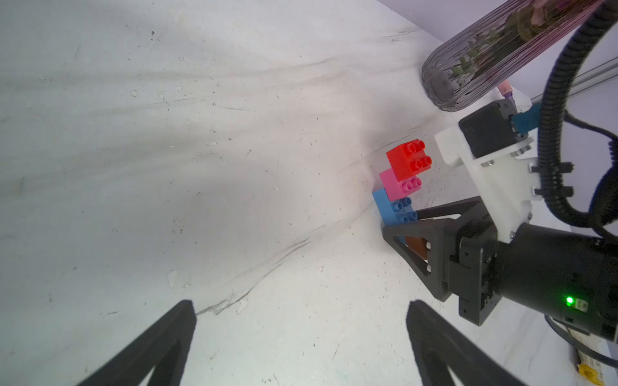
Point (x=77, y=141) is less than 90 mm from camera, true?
nope
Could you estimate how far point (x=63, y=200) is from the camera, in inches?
About 5.7 in.
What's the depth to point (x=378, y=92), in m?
Roughly 0.311 m from the viewpoint.
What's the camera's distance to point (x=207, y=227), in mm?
Close to 175 mm.
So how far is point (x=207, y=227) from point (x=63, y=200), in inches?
About 3.6 in.
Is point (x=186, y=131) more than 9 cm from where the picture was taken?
yep
